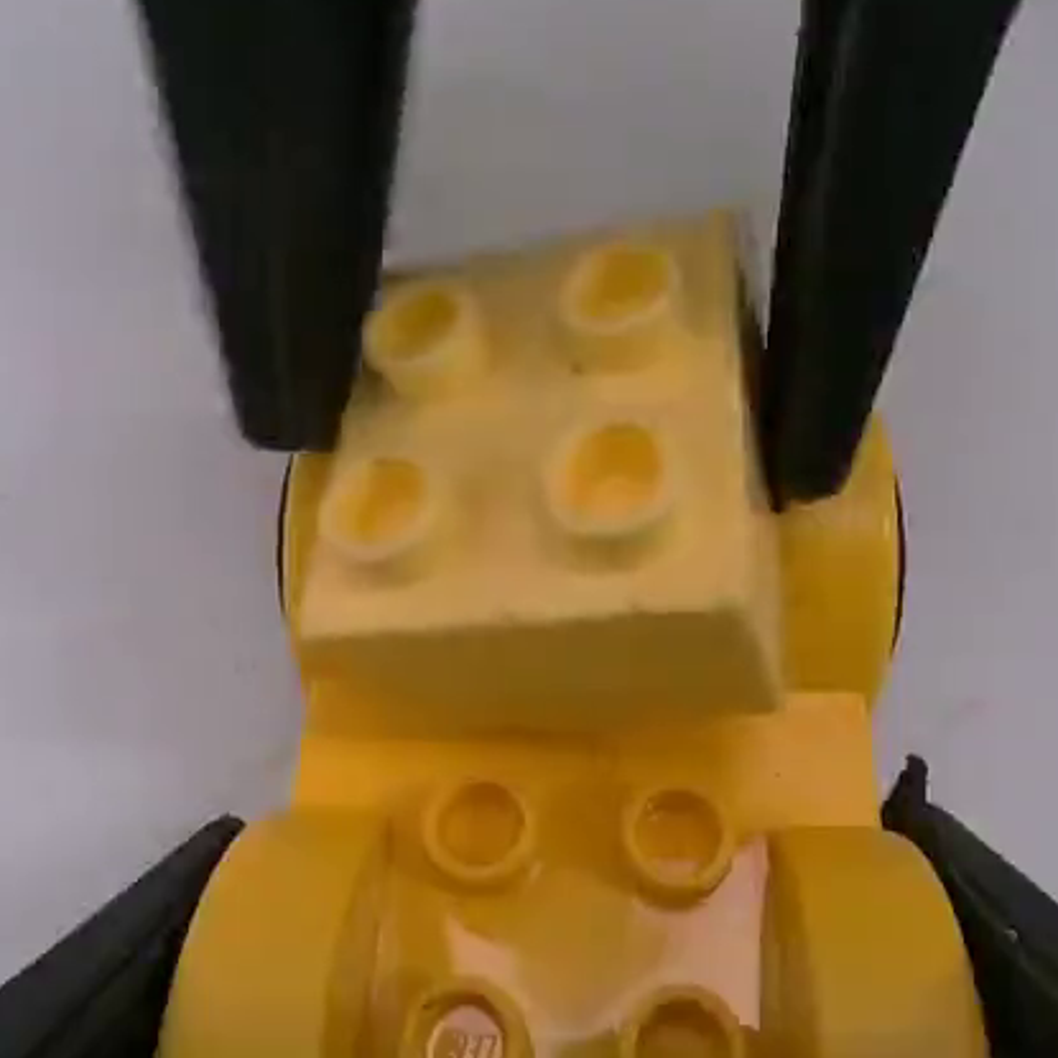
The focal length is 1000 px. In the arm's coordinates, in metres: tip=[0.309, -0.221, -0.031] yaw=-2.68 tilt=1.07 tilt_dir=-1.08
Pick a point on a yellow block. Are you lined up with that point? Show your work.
Yellow block: at (541, 551)
Where the gripper would land if lowered vertically: (572, 865)
Gap right in the image ≈ 0.000 m
Gap up in the image ≈ 0.010 m
Image right, in the arm's axes = (cos(yaw), sin(yaw)) = (cos(-2.68), sin(-2.68)) = (-0.895, -0.445)
Image up, in the arm's axes = (-sin(yaw), cos(yaw)) = (0.445, -0.895)
Move = gap right · image right + gap up · image up = 0.000 · (-0.895, -0.445) + 0.010 · (0.445, -0.895) = (0.004, -0.009) m
Target = tip + move = (0.309, -0.221) + (0.004, -0.009) = (0.313, -0.230) m
Distance to move = √(0.004² + (-0.009)²) = 0.010 m
Lined up (within 0.02 m)? 0.010 < 0.02, so yes
